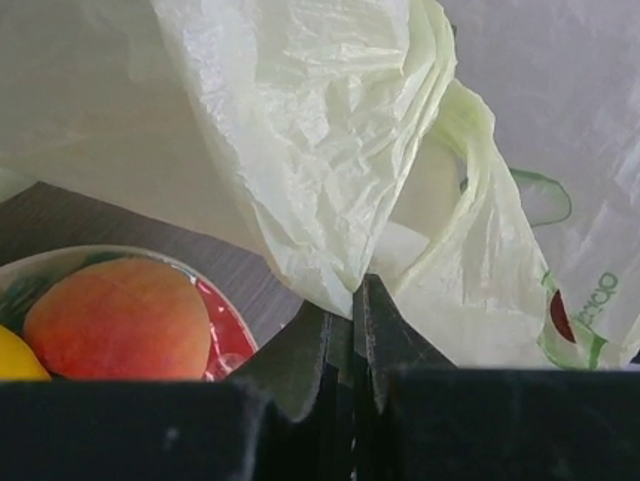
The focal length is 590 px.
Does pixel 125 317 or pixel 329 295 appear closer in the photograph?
pixel 329 295

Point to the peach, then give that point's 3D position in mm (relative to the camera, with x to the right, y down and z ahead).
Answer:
(116, 316), at (-80, 30, 239)

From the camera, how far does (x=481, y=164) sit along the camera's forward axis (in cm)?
18.0

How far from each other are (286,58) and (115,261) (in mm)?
169

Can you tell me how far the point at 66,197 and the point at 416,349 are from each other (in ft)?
0.810

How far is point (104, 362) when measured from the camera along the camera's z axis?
9.05 inches

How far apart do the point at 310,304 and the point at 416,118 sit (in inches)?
2.18

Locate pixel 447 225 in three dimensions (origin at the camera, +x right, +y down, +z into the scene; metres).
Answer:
(0.037, -0.004, 0.170)

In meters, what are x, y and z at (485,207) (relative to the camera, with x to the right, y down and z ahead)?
(0.054, -0.011, 0.186)

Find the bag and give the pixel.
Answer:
[334,70]

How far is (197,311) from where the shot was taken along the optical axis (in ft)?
0.881

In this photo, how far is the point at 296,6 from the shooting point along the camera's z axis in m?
0.119

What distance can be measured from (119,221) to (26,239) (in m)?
0.048

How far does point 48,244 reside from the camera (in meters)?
0.286

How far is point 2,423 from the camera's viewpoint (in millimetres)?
35

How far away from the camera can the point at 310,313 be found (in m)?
0.111

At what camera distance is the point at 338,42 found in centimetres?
12.8

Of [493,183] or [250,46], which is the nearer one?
[250,46]

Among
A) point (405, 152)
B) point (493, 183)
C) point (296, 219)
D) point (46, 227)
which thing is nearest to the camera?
point (296, 219)
